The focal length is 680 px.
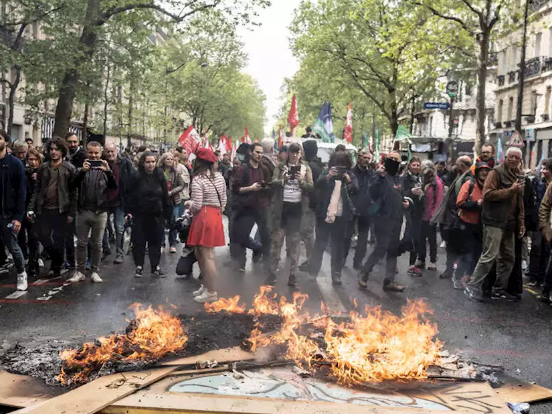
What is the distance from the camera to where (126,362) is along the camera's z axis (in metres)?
5.49

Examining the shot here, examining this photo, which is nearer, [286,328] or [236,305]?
[286,328]

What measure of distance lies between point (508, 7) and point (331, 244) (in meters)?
18.8

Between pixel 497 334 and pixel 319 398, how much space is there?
3.35 metres

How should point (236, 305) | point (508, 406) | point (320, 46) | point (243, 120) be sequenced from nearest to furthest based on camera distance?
point (508, 406)
point (236, 305)
point (320, 46)
point (243, 120)

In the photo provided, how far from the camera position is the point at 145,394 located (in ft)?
15.9

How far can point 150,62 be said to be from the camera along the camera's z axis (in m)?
21.5

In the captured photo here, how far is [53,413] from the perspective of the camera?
174 inches

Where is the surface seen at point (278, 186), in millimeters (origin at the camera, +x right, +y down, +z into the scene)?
(39, -293, 9868)

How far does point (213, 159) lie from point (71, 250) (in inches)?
128

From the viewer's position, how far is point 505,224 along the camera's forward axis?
9.06 metres

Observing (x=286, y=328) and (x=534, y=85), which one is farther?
(x=534, y=85)

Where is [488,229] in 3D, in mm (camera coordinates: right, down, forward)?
(2892, 309, 9174)

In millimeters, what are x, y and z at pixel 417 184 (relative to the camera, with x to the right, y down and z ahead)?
(2644, -424, 12591)

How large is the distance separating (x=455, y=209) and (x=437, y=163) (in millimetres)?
4472

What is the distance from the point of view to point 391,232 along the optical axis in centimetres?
981

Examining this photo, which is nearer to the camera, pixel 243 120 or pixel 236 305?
pixel 236 305

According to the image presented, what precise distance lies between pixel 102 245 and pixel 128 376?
719 centimetres

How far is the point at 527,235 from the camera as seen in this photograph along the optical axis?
11.1 metres

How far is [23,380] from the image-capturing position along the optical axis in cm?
525

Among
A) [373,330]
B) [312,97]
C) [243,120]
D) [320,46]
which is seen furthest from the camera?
[243,120]

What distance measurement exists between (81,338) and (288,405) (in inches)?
111

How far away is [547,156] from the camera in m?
40.1
